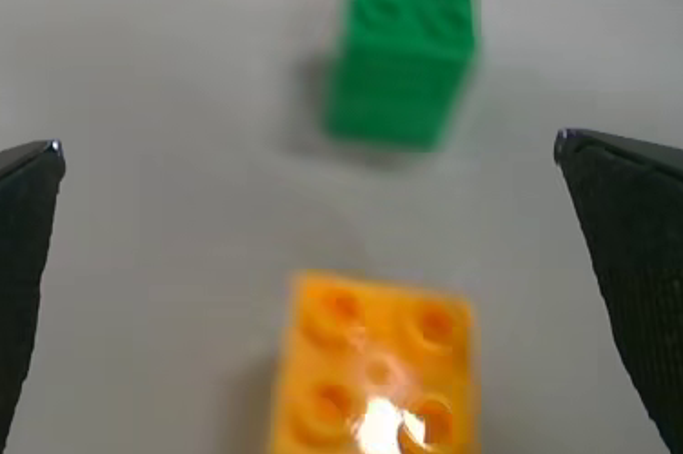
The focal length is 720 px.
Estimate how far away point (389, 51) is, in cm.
16.1
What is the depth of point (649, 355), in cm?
7.9
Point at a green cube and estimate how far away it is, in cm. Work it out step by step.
Location: (407, 42)
Opposite edges: (342, 38), (472, 64)
Span in the image = √((472 − 342)² + (64 − 38)²) = 133 px
True span ≈ 3.0 cm
Distance = focal length × true span / span in the image = 720 × 3.0 / 133 = 16.2 cm
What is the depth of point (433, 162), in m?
0.179
